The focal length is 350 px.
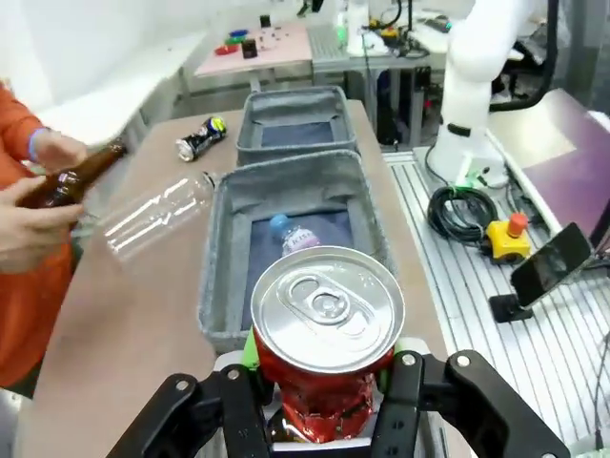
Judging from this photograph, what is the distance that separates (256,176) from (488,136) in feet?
2.330

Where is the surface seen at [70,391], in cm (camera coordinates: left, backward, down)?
(33.6, -37.6, 22.4)

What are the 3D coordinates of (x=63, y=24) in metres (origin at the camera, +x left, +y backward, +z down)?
(1.421, -1.387, -1.235)

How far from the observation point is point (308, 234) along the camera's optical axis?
18.49 inches

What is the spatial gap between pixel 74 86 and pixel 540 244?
2.365 m

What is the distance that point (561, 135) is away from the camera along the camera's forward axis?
2.385 ft

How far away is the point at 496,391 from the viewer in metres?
0.081

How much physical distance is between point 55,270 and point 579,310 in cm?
101.9

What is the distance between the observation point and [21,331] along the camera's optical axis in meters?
0.432

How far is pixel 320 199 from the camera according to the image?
565mm

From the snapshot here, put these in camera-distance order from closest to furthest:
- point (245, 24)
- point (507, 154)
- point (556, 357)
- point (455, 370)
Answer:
point (455, 370), point (556, 357), point (507, 154), point (245, 24)

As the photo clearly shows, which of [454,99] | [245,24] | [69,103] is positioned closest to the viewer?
[454,99]

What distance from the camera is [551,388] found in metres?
0.429

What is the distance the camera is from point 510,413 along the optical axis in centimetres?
7.0

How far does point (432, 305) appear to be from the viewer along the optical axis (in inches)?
17.28

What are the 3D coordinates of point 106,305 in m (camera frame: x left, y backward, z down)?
(0.318, -0.481, 0.113)

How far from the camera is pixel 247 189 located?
0.550 metres

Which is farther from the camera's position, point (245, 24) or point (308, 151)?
point (245, 24)

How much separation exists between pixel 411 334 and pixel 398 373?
13.52 inches

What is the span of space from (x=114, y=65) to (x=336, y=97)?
2.112 metres

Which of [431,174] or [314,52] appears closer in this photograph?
[431,174]

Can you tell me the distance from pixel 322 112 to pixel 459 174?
0.360 m

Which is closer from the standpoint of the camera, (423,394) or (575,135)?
(423,394)
